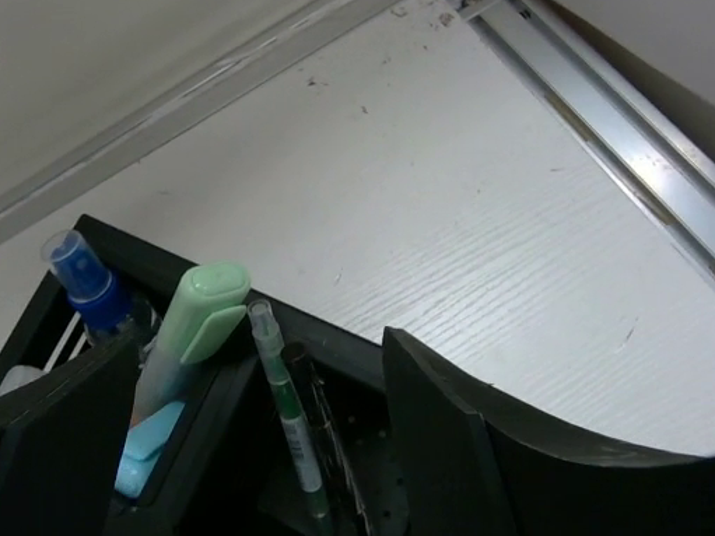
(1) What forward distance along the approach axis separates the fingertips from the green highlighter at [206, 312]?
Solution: 0.019 m.
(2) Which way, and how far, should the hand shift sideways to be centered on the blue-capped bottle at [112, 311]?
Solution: 0.063 m to the left.
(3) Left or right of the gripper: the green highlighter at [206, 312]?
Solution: Left.
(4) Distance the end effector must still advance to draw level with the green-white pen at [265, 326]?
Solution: 0.025 m.
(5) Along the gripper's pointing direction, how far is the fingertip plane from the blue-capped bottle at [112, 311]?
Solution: 0.053 m.
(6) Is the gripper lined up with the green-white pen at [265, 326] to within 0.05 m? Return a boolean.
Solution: True
